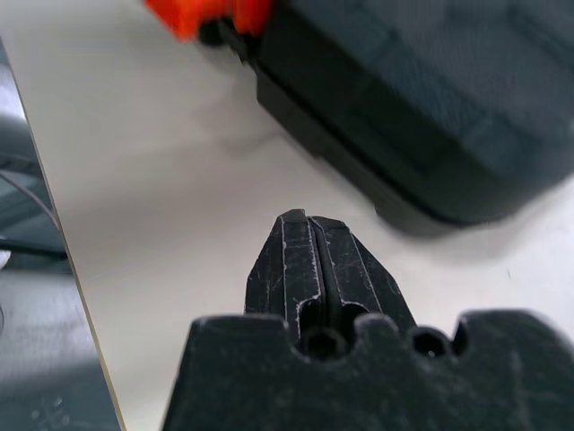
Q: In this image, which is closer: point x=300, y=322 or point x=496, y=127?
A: Point x=300, y=322
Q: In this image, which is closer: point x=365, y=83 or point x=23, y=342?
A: Point x=365, y=83
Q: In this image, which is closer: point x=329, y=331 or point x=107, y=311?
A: Point x=329, y=331
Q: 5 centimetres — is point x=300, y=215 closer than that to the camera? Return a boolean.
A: False
